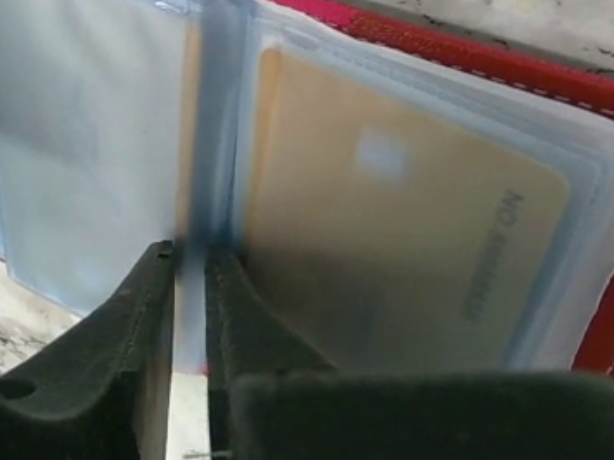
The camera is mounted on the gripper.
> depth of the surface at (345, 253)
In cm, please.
12.4 centimetres
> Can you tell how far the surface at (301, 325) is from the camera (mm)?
138 millimetres
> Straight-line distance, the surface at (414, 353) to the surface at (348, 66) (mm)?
53 millimetres
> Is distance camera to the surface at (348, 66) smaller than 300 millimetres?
yes
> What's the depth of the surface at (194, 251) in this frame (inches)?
5.7 inches
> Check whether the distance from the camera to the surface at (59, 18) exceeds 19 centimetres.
no
